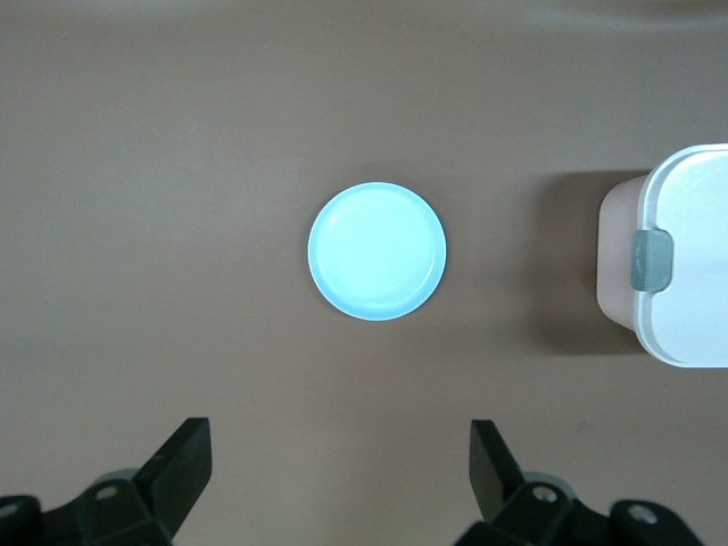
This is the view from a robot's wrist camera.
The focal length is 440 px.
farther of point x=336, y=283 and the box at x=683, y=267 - Point x=336, y=283.
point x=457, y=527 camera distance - 65.7 centimeters.
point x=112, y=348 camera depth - 62.2 centimeters.
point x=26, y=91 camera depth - 58.1 centimeters.
